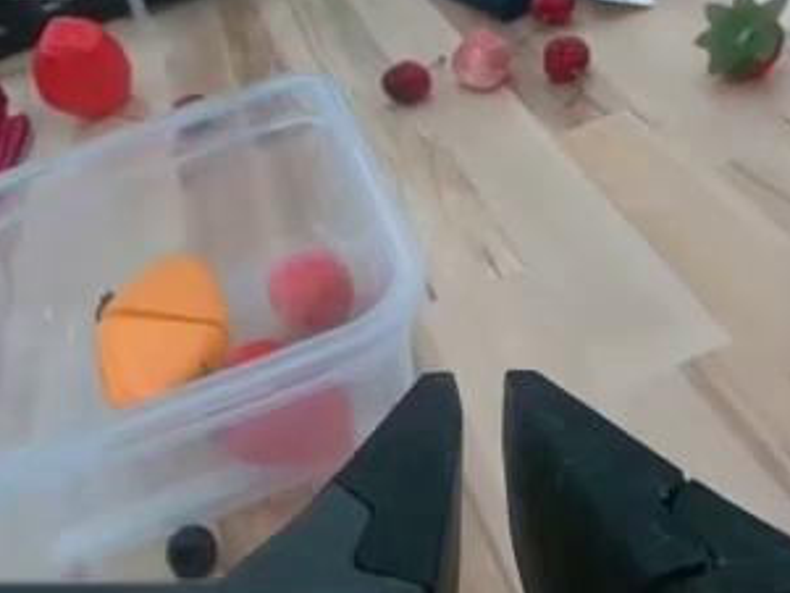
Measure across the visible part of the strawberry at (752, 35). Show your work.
True size ≈ 3.4 cm
Opposite edges: (702, 32), (783, 38)
Size in the image = √((783 − 702)² + (38 − 32)²) = 81 px
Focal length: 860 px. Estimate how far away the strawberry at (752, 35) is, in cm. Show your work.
Depth = focal length × true size / size in the image = 860 × 3.4 / 81 = 36.1 cm
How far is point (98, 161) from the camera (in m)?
0.340
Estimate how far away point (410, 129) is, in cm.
42.9
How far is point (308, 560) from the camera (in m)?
0.060
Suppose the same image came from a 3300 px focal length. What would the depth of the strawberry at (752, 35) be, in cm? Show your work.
Depth = focal length × true size / size in the image = 3300 × 3.4 / 81 = 138.5 cm
